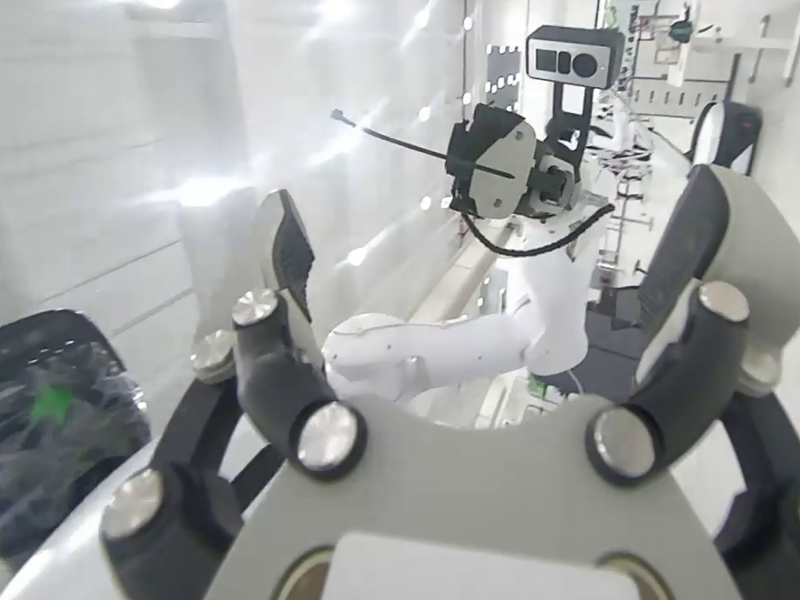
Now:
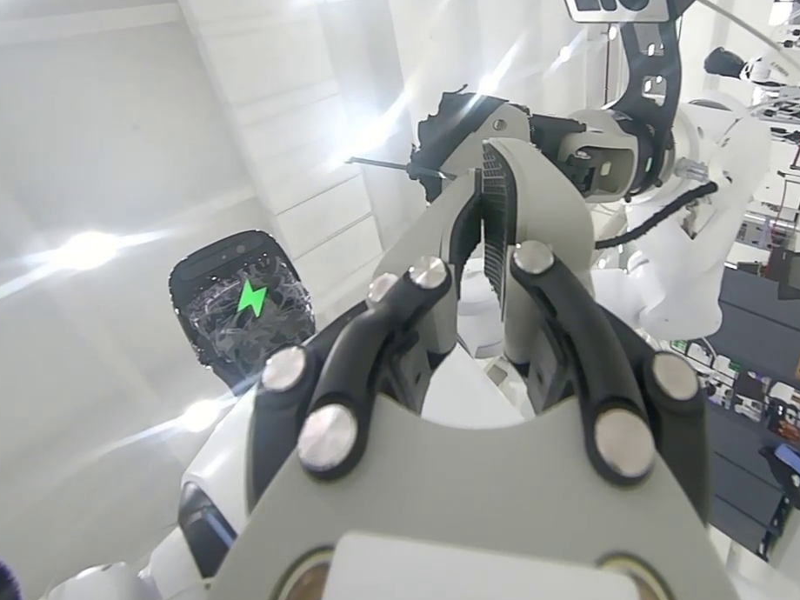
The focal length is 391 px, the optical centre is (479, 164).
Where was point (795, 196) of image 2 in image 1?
[613, 241]
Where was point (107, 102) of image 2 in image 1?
out of view
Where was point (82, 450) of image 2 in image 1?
out of view
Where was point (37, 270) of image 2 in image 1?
out of view
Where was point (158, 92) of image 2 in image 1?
out of view
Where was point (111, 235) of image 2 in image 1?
out of view
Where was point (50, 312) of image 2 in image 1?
out of view
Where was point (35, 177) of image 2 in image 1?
out of view
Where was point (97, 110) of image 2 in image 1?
out of view
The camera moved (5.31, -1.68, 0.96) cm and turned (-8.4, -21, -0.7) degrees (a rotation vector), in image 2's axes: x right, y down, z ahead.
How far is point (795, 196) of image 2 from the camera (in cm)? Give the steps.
Same point in image 1: (613, 241)
Lens distortion: small
With the camera's turn undone = (613, 241) rotated by (8.4, 21, 0.7) degrees = (800, 196)
Parallax in x = 800 - 795 = 5 px, too small to triangulate
Depth by eye ≈ 488.1 cm
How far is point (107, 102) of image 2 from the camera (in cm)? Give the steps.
Same point in image 1: out of view, so can't triangulate
Depth by eye ≈ 229.3 cm
